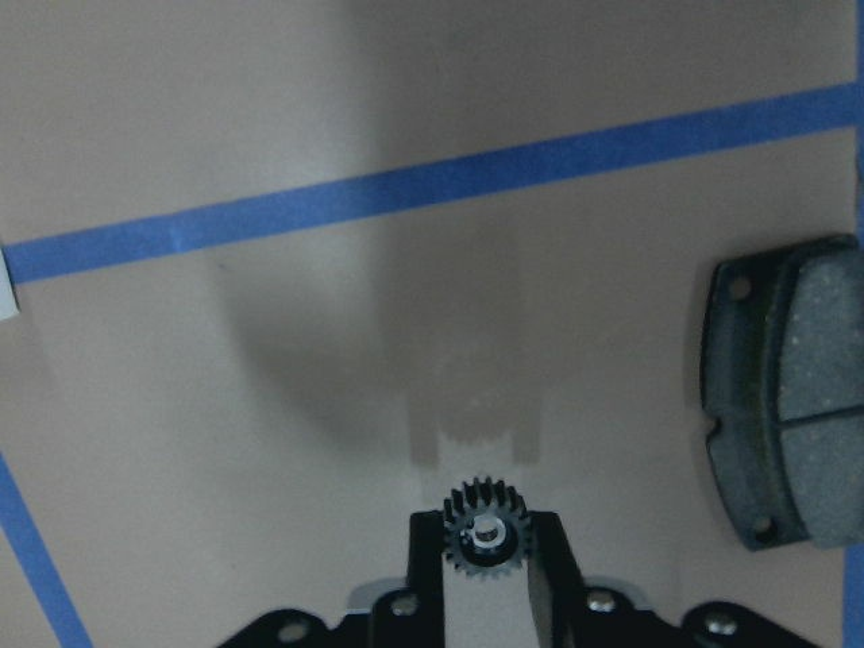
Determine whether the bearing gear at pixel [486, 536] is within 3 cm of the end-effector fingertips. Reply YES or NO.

YES.

